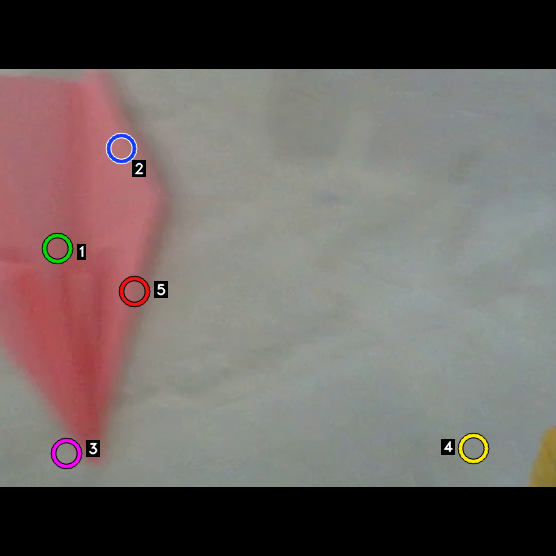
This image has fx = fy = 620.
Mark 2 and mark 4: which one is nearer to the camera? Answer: Mark 4.
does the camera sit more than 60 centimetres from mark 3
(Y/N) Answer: N.
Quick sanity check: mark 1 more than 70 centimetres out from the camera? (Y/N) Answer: N.
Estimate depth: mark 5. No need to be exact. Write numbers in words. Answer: Thirty-one centimetres.
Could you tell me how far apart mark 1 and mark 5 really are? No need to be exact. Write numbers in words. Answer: Five centimetres.
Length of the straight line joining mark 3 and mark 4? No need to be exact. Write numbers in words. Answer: Nineteen centimetres.
